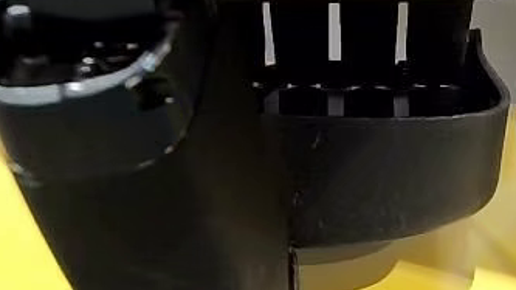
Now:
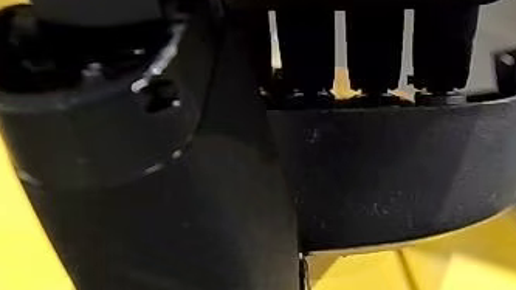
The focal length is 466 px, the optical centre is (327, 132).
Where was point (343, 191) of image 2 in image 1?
moved
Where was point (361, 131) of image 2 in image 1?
moved
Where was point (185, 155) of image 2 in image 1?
on the gripper
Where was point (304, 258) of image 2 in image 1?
on the gripper
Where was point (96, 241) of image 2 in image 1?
on the gripper
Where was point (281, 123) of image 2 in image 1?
on the gripper
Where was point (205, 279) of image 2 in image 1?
on the gripper
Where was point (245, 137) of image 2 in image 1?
on the gripper
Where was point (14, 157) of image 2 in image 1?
on the gripper
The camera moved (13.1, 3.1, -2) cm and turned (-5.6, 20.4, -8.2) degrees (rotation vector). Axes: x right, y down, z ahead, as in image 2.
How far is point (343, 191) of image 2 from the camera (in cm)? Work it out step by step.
Match in image 1: it moved, so can't triangulate
Depth ≈ 8.5 cm
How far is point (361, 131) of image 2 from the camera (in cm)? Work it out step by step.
Match in image 1: it moved, so can't triangulate
Depth ≈ 8.4 cm
